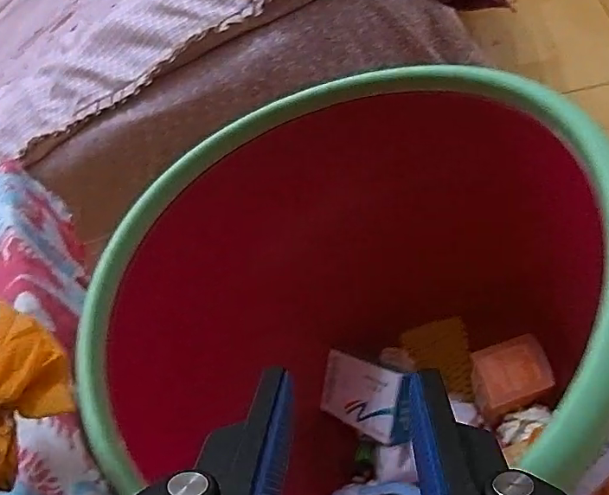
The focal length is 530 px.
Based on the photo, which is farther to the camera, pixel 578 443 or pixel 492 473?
pixel 578 443

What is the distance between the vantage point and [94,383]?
0.221m

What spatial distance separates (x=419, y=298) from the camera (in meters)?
0.394

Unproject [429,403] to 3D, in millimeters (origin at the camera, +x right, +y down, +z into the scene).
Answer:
(24, 31, 100)

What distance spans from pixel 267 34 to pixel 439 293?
355 millimetres

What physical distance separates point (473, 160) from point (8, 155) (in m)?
0.782

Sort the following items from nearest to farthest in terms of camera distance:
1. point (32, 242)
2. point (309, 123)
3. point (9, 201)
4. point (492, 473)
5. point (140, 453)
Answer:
1. point (492, 473)
2. point (140, 453)
3. point (309, 123)
4. point (32, 242)
5. point (9, 201)

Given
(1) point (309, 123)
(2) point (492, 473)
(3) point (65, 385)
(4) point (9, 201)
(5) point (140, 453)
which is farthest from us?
(4) point (9, 201)

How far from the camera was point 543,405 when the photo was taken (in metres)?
0.332

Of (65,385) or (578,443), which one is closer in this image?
(578,443)

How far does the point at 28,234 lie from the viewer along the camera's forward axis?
0.353 m

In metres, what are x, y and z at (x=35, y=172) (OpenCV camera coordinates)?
(-0.419, -0.114, 0.753)

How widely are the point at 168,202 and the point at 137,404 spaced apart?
0.350 ft

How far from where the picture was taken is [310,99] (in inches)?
11.09

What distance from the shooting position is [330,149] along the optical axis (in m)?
0.296

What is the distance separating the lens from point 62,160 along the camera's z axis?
723 millimetres

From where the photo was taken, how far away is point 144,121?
652mm

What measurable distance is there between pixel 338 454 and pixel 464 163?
0.241 meters

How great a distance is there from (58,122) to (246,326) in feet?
1.801

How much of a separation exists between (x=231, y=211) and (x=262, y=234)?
0.087 feet

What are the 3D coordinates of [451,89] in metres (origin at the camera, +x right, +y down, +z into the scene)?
(0.069, -0.076, 0.242)

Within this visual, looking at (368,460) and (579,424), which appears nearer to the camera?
(579,424)

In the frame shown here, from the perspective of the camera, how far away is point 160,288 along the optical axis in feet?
0.916
